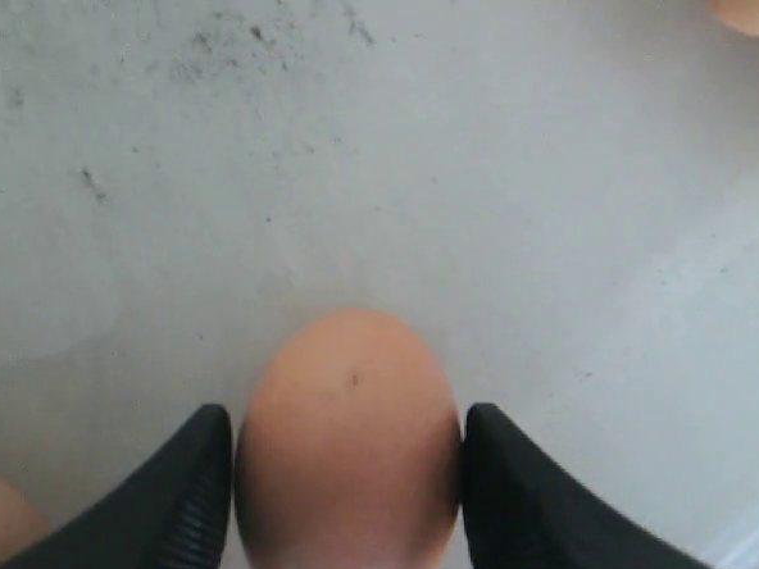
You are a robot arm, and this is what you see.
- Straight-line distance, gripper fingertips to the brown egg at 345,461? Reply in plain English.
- Close to 0.6 inches.
